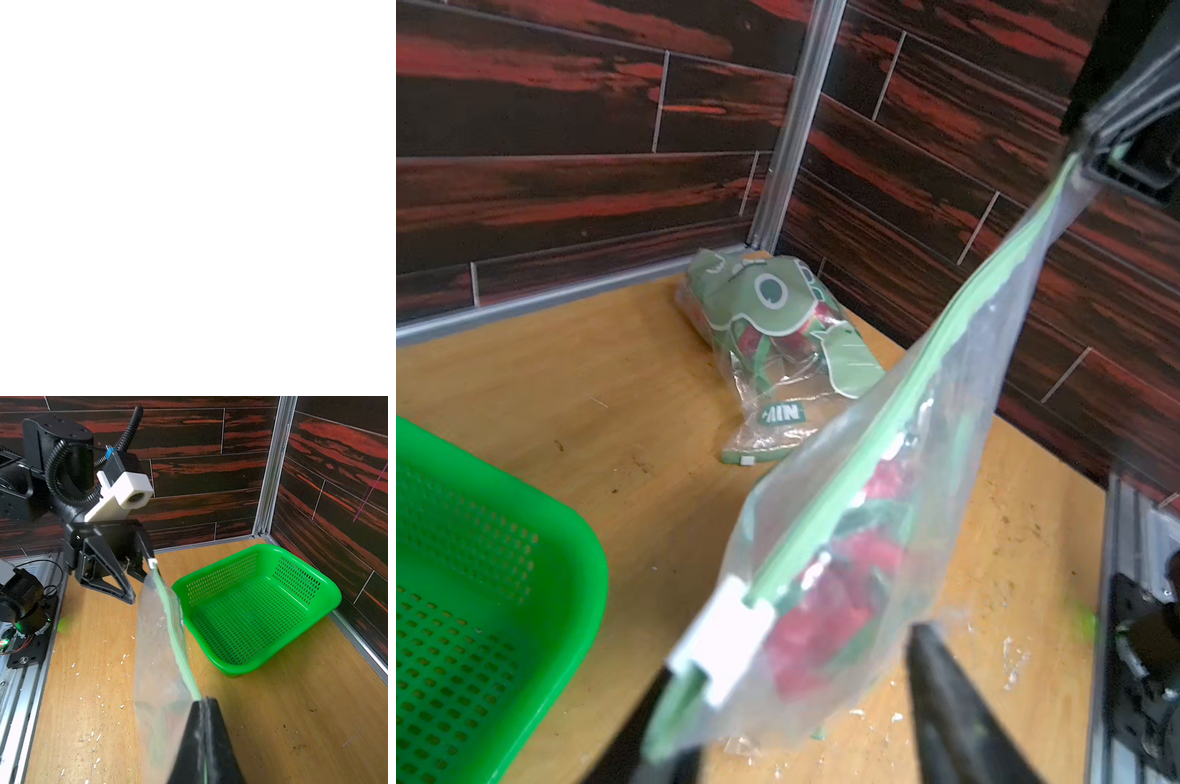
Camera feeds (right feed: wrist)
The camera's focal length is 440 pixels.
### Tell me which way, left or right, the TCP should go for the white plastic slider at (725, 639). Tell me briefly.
Measured against the claw, the white plastic slider at (725, 639) lies left.

